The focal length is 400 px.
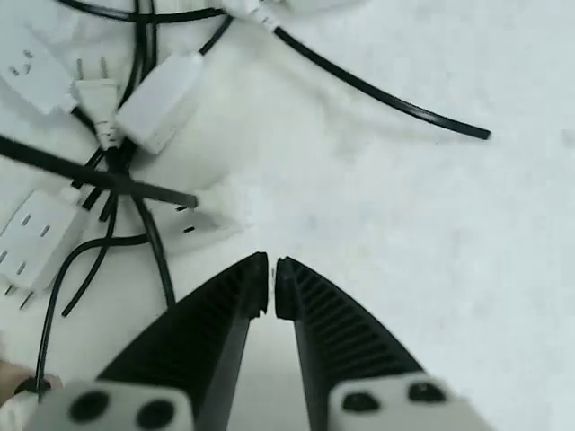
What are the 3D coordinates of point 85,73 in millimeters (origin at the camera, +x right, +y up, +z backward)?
(-123, 83, -238)

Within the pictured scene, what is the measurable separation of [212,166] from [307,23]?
0.094m

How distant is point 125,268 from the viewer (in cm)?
23.2

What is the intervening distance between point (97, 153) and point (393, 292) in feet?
0.597

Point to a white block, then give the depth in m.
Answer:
(163, 101), 0.202 m

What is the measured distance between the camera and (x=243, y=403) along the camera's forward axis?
22.2 cm

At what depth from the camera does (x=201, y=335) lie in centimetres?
9.7

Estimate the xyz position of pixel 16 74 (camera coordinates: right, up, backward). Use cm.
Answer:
(-15.4, 7.8, -22.3)

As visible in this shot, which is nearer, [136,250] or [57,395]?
[57,395]

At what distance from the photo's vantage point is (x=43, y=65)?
22.2 cm

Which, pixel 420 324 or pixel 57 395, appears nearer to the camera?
pixel 57 395

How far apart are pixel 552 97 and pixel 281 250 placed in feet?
0.530

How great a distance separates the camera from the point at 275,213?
223 mm

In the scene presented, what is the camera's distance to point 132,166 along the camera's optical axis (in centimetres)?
23.3

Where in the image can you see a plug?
[94,94]

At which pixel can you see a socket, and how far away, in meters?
(36, 235), 0.211 meters

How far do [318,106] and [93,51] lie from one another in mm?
136

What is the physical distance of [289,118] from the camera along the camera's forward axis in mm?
224

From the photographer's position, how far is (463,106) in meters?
0.213
